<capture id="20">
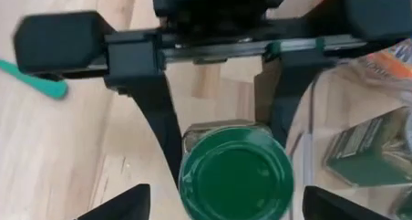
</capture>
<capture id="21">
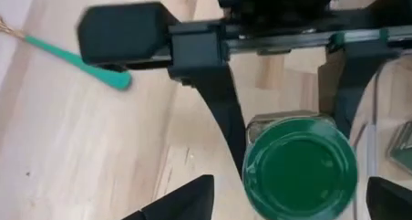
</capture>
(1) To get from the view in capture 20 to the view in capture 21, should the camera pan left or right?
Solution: Left.
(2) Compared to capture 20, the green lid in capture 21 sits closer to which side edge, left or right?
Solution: Right.
